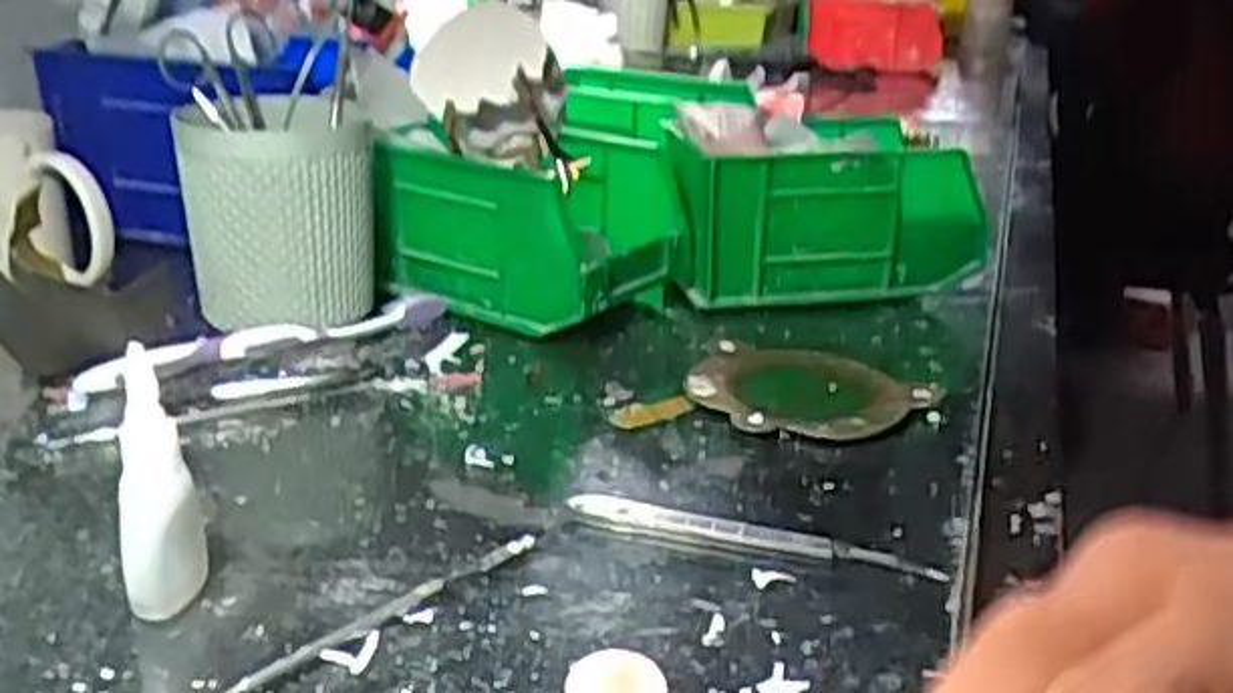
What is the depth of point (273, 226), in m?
0.592
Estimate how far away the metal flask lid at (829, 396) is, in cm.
56.9
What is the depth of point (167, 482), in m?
0.382
